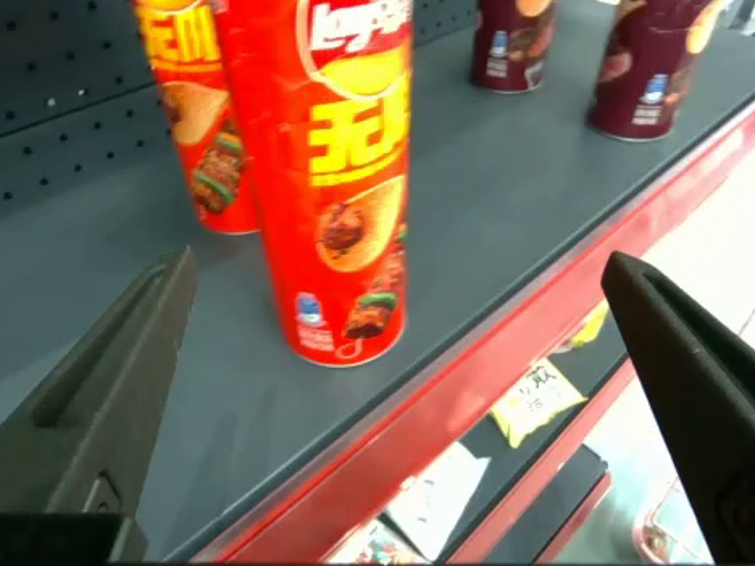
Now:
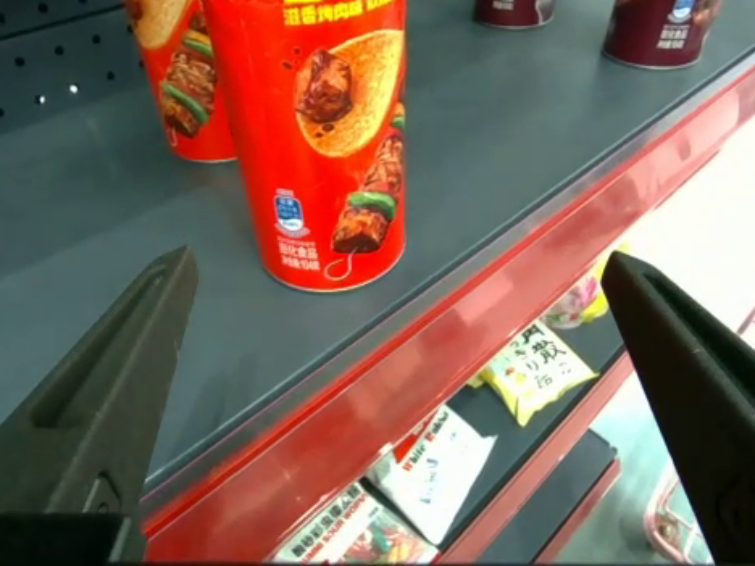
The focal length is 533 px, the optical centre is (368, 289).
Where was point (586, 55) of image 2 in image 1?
[570, 123]
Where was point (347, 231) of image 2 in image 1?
[357, 322]
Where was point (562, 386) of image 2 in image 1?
[552, 410]
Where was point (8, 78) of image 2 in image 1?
[53, 152]
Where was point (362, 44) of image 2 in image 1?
[372, 194]
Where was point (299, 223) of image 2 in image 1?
[317, 317]
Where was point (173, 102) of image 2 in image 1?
[203, 186]
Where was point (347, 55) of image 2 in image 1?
[360, 203]
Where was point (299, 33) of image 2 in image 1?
[322, 190]
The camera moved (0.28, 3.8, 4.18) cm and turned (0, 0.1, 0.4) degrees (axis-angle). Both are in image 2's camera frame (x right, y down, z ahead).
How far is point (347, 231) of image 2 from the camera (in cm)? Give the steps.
In image 1: (357, 322)
Lens distortion: small
Without the rotation = (357, 322) rotated by (0, -0.1, -0.4) degrees = (356, 322)
Parallax in y = 322 − 231 = 91 px
Pixels from centre = 322 − 289 = 33 px
Depth = (focal length × move down − pixels from centre × move ahead) / parallax = (533 × 3.8 − 33 × 4.18) / 91 = (2025.4 − 137.94) / 91 = 1887.46 / 91 = 20.7 cm
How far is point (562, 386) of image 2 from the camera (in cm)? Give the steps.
In image 1: (552, 410)
Lens distortion: small
Without the rotation = (552, 410) rotated by (0, -0.1, -0.4) degrees = (552, 409)
Parallax in y = 409 − 386 = 23 px
Pixels from centre = 409 − 289 = 120 px
Depth = (focal length × move down − pixels from centre × move ahead) / parallax = (533 × 3.8 − 120 × 4.18) / 23 = (2025.4 − 501.6) / 23 = 1523.8 / 23 = 66.3 cm
